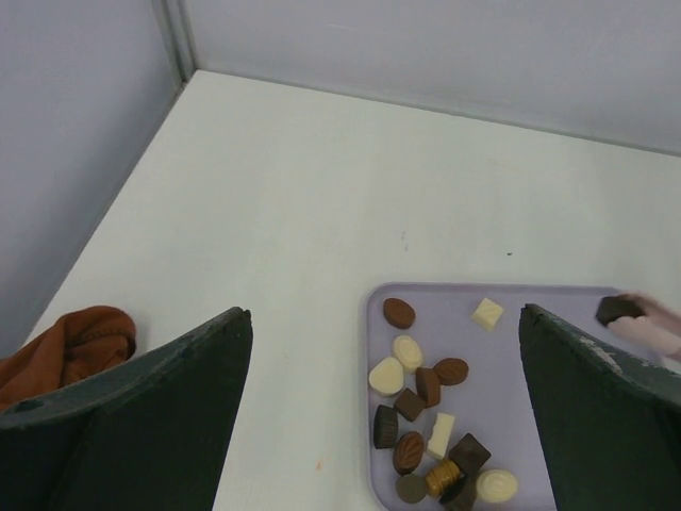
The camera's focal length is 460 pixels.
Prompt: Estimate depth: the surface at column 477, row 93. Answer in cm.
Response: roughly 65.8 centimeters

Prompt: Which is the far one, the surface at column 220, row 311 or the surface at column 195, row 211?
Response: the surface at column 195, row 211

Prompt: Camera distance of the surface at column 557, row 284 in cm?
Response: roughly 49.8 centimeters

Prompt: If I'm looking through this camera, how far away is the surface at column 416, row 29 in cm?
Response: roughly 60.3 centimeters

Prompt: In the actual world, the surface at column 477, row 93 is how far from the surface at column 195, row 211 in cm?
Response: roughly 42.7 centimeters

